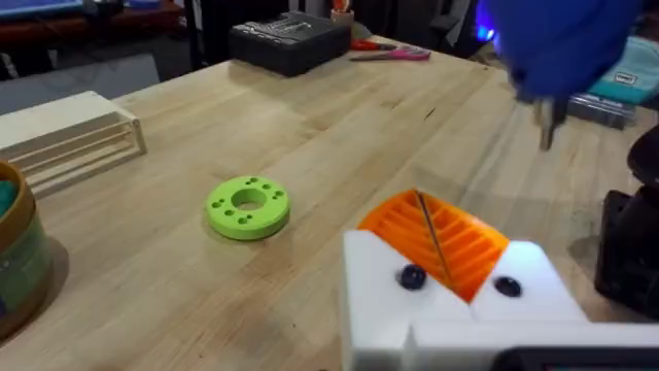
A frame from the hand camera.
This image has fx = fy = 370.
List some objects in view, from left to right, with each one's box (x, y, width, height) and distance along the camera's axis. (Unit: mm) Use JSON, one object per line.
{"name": "green cylindrical container", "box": [0, 161, 53, 179], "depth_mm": 280}
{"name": "green round disc", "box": [205, 176, 84, 64], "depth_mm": 423}
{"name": "pink scissors", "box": [350, 46, 80, 16], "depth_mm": 867}
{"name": "orange-handled tool", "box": [351, 40, 45, 12], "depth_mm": 882}

